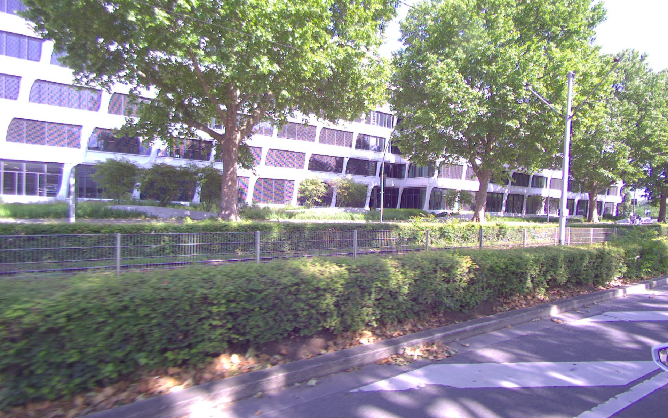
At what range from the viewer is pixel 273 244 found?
10.9 meters

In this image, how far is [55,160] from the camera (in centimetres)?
3152

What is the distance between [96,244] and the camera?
8372mm

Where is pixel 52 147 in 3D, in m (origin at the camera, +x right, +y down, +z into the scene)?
(-25.85, -5.63, 31.21)

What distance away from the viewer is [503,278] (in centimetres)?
532

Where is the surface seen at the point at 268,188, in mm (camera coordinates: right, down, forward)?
(-8400, -2681, 42068)

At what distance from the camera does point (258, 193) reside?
136ft

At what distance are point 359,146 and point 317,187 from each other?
15.5 meters

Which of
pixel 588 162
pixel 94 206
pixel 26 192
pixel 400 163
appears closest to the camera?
pixel 94 206

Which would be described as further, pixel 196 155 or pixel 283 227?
pixel 196 155

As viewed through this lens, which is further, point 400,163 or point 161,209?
point 400,163

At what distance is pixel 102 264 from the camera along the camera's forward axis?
757cm

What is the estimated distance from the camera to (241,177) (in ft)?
135

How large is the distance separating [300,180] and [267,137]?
9346 millimetres

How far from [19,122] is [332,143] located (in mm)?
31755

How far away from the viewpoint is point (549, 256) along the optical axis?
19.7ft

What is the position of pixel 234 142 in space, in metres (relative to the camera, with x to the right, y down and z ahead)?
(-6.35, -4.13, 21.36)

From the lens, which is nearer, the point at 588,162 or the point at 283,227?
the point at 283,227

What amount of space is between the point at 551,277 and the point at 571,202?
75536mm

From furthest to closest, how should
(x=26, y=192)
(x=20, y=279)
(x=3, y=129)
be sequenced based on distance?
(x=26, y=192) > (x=3, y=129) > (x=20, y=279)

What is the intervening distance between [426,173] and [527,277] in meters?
43.3

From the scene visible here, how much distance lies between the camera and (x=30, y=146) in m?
30.4

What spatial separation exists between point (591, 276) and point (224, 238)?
29.6ft
